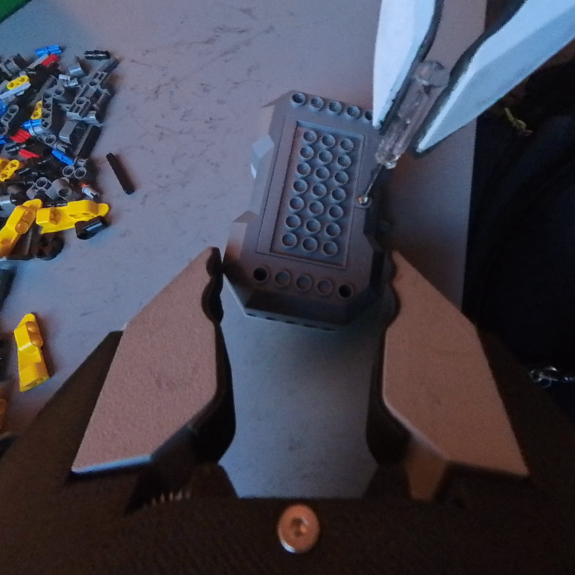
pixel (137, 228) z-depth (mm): 198
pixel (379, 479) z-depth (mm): 58
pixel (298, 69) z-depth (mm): 212
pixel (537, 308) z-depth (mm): 174
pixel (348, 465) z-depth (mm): 145
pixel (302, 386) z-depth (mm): 158
